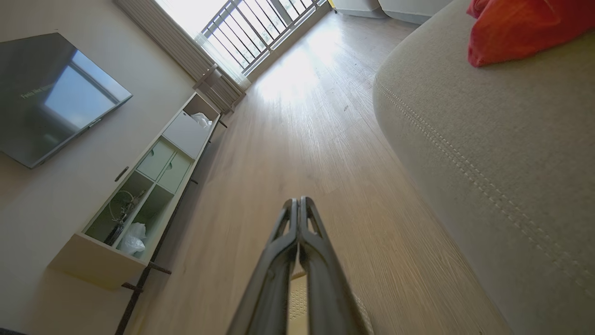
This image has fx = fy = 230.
which nearer point (168, 46) or point (483, 95) ... Point (483, 95).
distance camera to point (176, 122) ... 76.4 in.
point (216, 119) depth (from camera) ... 98.6 in.
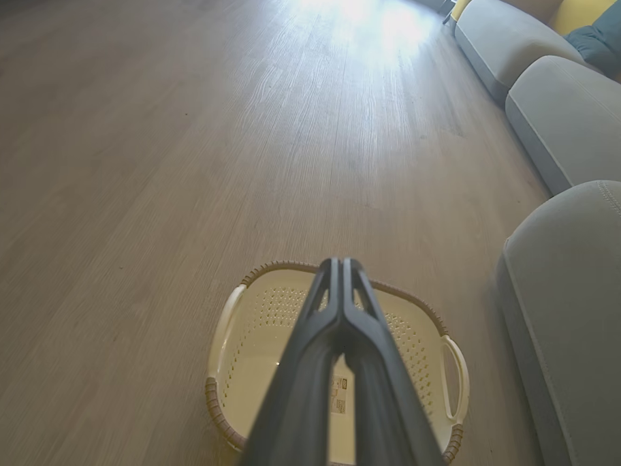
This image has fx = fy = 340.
which nearer point (92, 240) or point (575, 167) ... Point (92, 240).
distance camera to point (365, 196) ... 33.6 in.
point (605, 148) depth (from camera) ... 35.4 in.
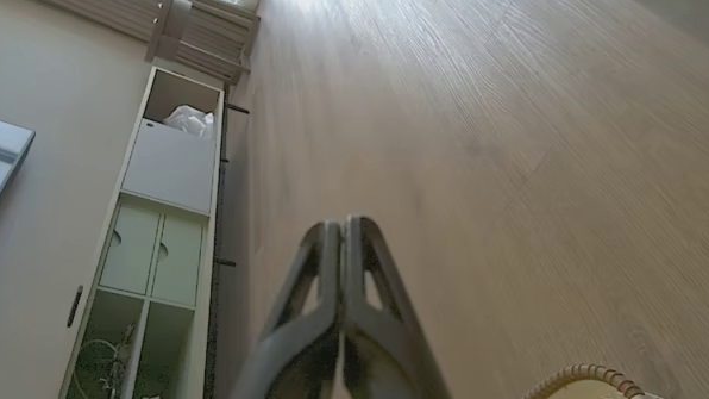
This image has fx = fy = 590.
which nearer point (545, 37) or point (311, 136) ... Point (545, 37).
distance camera to point (569, 151) ... 29.8 in.
point (591, 124) depth (from camera) ... 28.8 in.
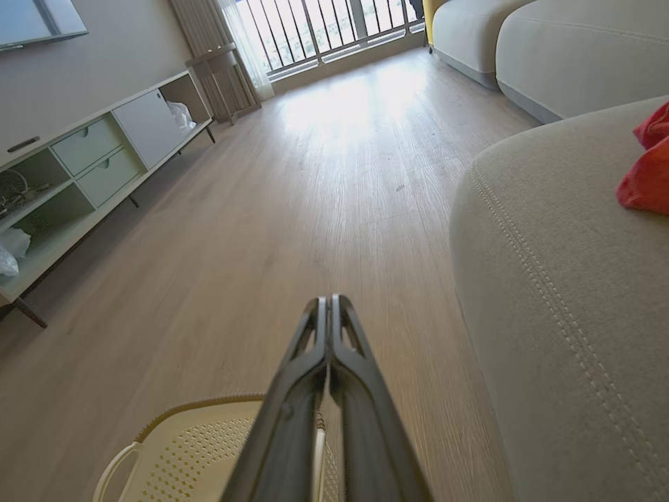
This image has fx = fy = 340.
which nearer point (86, 54) or point (504, 228) ... Point (504, 228).
distance camera to point (584, 34) ... 31.4 in.
point (288, 138) depth (from camera) ... 79.4 in.
